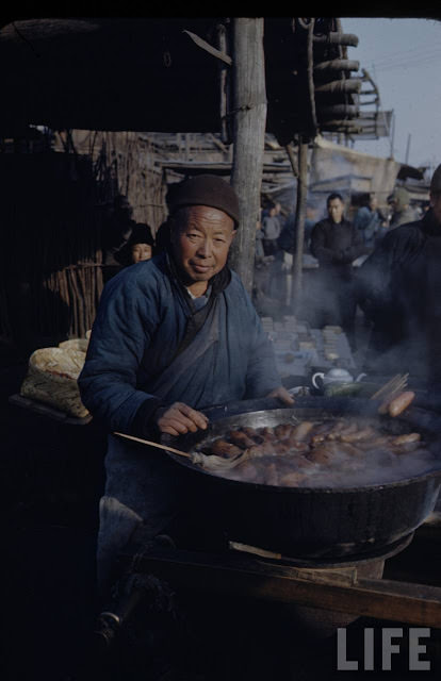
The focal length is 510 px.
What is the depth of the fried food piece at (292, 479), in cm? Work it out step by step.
Edges: (281, 477), (305, 479)
True size ≈ 9.3 cm
Apparent size = √((305 − 281)² + (479 − 477)²) = 24 px
Distance from the camera = focal length × true size ÷ apparent size = 510 × 9.3 ÷ 24 = 197.6 cm
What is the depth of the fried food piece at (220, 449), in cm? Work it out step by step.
Edges: (207, 445), (241, 453)
True size ≈ 14.7 cm
Apparent size = √((241 − 207)² + (453 − 445)²) = 35 px
Distance from the camera = focal length × true size ÷ apparent size = 510 × 14.7 ÷ 35 = 214.2 cm
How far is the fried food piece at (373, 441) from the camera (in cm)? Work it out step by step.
Edges: (358, 442), (391, 444)
True size ≈ 15.1 cm
Apparent size = √((391 − 358)² + (444 − 442)²) = 33 px
Distance from the camera = focal length × true size ÷ apparent size = 510 × 15.1 ÷ 33 = 233.4 cm
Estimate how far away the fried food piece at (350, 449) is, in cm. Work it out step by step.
Edges: (337, 451), (362, 448)
True size ≈ 10.8 cm
Apparent size = √((362 − 337)² + (451 − 448)²) = 25 px
Distance from the camera = focal length × true size ÷ apparent size = 510 × 10.8 ÷ 25 = 220.3 cm
